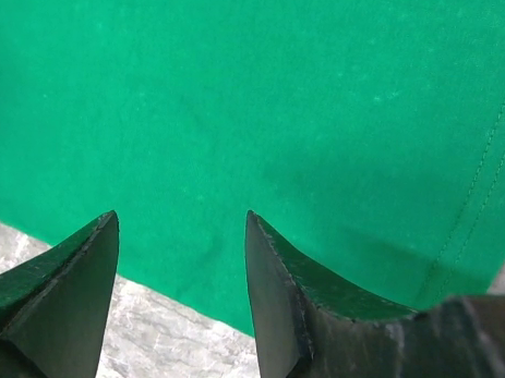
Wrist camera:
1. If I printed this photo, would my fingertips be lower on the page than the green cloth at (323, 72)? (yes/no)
yes
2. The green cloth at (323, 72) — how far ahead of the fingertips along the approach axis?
roughly 70 millimetres
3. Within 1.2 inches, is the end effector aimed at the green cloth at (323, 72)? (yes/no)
no
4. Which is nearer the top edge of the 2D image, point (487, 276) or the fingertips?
the fingertips
